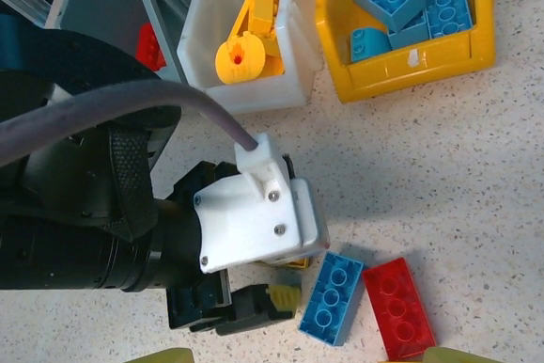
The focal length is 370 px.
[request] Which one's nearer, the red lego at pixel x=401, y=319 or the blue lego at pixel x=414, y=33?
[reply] The red lego.
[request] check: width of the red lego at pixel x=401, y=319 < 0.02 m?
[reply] No.
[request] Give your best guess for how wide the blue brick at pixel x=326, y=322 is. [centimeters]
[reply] 3.4 cm.
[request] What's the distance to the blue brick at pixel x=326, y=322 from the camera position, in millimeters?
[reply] 271 mm.
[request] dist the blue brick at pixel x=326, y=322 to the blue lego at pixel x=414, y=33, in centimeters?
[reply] 24.6 cm.
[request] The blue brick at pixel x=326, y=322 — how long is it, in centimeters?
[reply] 6.3 cm.
